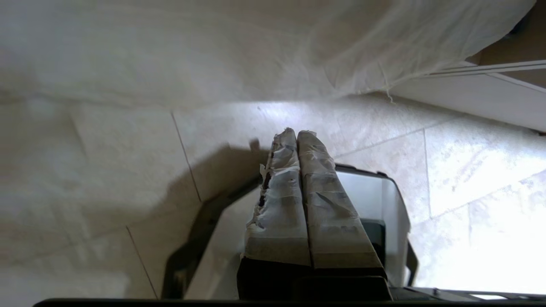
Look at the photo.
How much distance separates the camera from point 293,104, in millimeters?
I'd estimate 744 mm.
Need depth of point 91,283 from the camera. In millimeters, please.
686 mm, roughly.
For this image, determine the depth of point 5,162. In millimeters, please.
It's 582 mm away.
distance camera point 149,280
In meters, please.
0.724 m from the camera.
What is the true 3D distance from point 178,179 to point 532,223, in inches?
Close to 57.5 in.
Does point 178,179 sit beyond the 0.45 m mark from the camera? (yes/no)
yes
